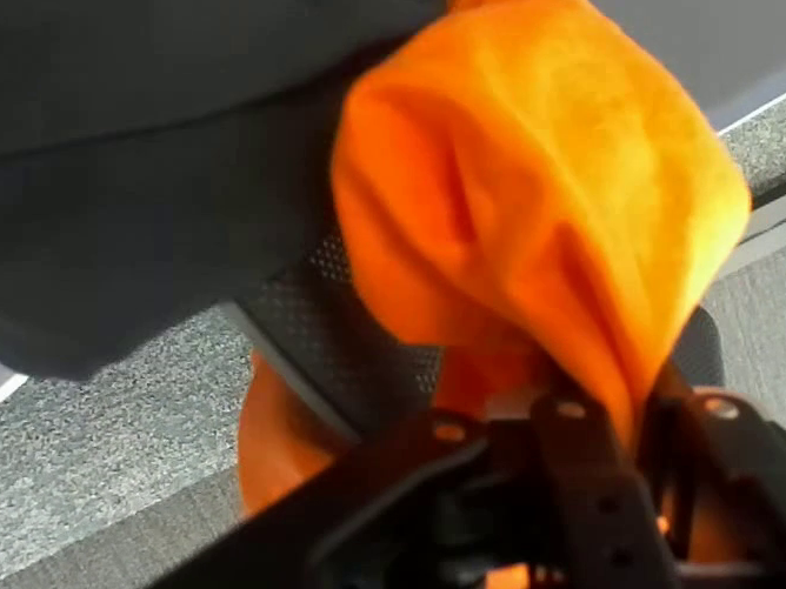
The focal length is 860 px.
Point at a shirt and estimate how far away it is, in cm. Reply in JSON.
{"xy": [543, 158], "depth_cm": 13.8}
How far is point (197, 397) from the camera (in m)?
1.330
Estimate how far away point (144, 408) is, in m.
1.309
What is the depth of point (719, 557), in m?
0.118
